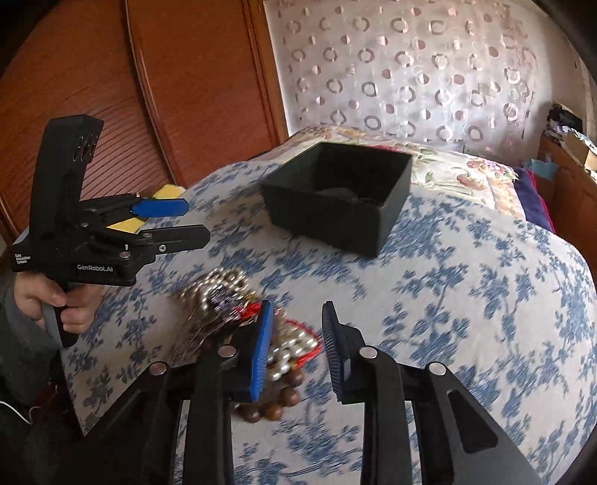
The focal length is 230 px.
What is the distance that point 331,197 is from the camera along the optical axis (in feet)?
0.594

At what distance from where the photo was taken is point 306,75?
1690mm

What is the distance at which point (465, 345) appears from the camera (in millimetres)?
124

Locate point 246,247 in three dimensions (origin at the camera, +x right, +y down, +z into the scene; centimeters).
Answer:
(-5.4, -0.4, 24.0)

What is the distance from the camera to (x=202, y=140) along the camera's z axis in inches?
35.34

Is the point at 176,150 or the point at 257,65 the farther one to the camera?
the point at 257,65

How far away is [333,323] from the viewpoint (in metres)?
0.094

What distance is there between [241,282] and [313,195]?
100 millimetres

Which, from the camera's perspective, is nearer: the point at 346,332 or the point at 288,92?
the point at 346,332

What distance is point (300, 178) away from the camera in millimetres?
272

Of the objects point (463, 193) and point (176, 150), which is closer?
point (463, 193)

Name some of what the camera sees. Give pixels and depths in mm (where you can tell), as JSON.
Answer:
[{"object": "open black box", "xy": [336, 198], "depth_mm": 179}, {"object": "wooden wardrobe", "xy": [149, 93], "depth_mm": 578}, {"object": "brown wooden bead bracelet", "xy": [269, 409]}]

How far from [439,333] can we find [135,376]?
0.252 metres

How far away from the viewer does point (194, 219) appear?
30.5 centimetres

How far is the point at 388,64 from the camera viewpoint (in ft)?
4.218

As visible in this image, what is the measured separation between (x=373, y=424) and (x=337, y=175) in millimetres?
302

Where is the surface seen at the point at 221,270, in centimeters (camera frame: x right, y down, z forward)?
(-7.5, 1.8, 21.6)

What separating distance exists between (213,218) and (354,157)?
203 millimetres
